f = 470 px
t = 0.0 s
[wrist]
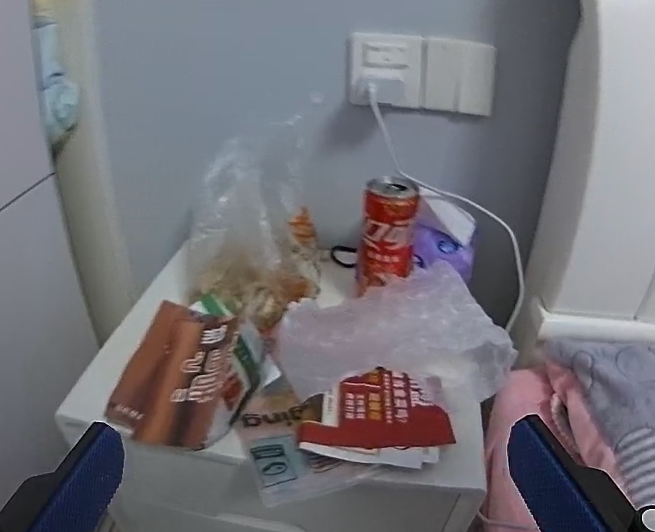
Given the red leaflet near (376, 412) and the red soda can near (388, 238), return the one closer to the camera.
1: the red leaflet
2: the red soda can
1
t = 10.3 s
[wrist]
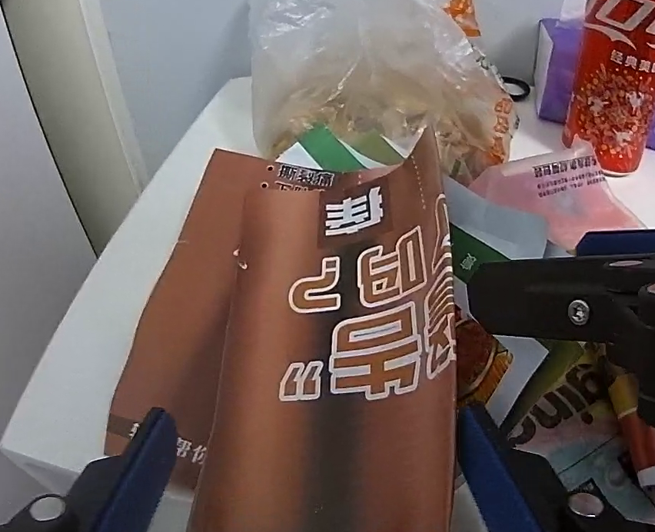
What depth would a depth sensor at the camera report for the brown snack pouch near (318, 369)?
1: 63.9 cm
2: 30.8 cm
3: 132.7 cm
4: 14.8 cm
4
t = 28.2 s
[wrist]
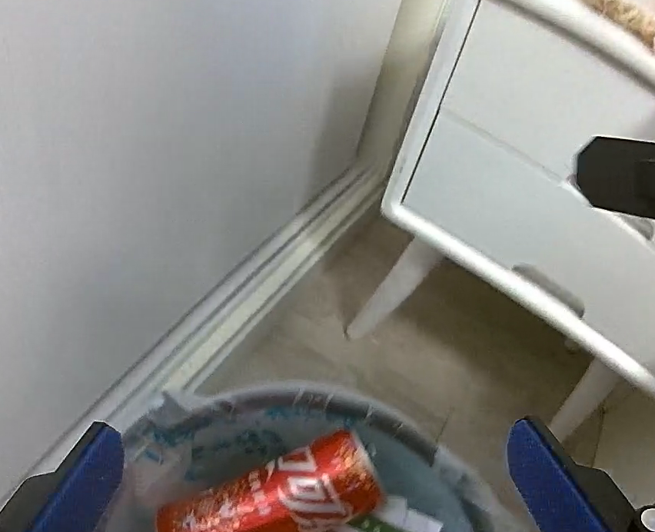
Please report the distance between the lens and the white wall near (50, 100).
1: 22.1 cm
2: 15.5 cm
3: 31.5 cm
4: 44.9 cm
1
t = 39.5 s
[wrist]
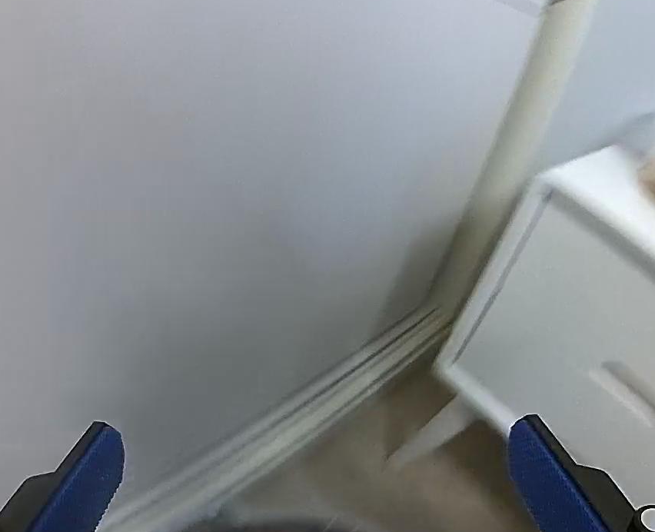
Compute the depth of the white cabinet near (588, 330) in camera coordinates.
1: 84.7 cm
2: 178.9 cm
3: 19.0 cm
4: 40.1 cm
4
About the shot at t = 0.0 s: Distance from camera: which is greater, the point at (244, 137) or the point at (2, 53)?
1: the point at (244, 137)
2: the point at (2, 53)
1
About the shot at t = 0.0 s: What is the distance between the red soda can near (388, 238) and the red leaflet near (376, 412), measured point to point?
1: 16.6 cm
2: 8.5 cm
1
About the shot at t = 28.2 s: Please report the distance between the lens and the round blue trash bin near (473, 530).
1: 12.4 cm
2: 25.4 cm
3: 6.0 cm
2
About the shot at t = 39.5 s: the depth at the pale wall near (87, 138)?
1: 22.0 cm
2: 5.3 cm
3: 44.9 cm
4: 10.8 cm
1
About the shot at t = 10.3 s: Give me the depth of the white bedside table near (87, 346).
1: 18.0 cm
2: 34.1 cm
1
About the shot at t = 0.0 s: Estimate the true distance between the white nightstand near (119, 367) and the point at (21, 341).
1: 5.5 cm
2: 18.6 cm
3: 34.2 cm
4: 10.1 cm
2
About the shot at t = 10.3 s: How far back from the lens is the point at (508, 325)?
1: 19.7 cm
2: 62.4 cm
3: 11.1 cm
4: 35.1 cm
3
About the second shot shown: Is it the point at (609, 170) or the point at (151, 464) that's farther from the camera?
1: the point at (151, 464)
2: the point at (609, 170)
2
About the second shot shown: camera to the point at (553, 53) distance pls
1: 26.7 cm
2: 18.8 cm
1
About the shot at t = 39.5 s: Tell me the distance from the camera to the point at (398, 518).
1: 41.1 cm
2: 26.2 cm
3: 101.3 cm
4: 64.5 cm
4
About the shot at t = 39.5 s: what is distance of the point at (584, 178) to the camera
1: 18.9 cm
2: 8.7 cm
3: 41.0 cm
3
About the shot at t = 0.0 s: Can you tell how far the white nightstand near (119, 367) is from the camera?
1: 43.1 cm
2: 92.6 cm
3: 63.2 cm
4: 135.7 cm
1
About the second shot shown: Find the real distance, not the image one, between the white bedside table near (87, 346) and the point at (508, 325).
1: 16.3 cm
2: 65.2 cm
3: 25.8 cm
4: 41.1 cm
1
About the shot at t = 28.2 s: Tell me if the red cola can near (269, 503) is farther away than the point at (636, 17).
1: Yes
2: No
2
